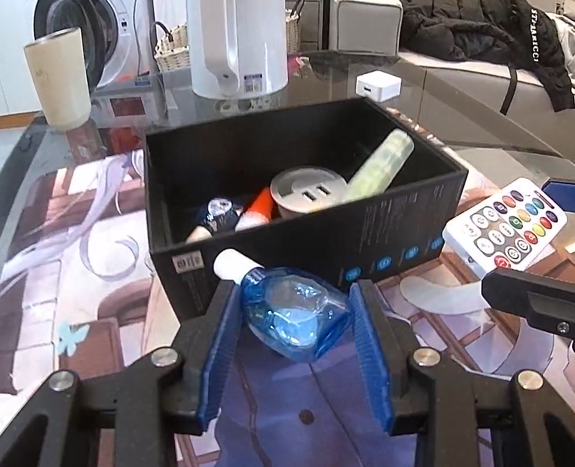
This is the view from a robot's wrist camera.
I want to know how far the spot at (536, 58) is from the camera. Its depth is about 34.0in.
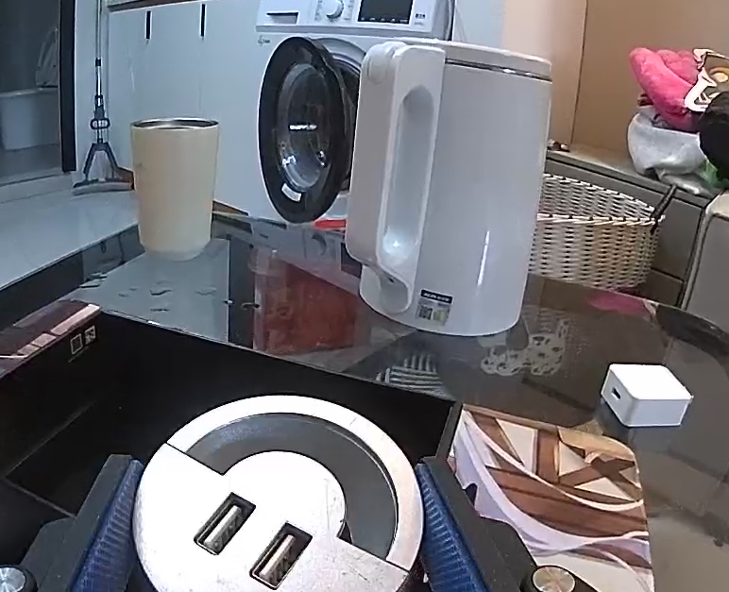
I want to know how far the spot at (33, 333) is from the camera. Its depth is about 14.4in.
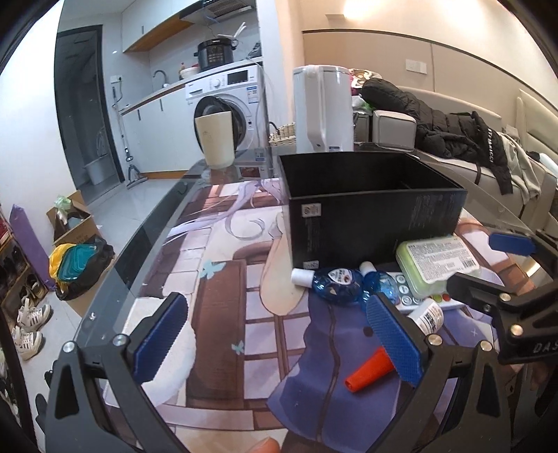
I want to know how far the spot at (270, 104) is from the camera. Its depth is about 44.1in.
